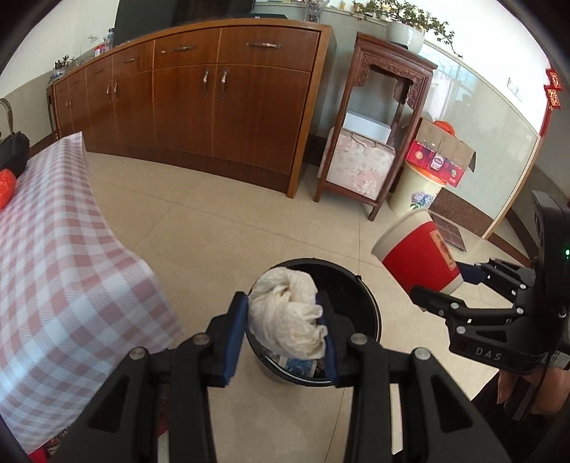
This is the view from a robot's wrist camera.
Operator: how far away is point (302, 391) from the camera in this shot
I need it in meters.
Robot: 0.442 m from the camera.
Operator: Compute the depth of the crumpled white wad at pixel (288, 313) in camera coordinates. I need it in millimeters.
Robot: Its depth is about 93 mm.
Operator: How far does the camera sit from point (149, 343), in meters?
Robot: It's about 0.153 m away.
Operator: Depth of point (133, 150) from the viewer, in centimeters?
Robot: Roughly 103.6 cm.
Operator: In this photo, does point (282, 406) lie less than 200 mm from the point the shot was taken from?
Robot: no
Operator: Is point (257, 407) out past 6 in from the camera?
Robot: yes
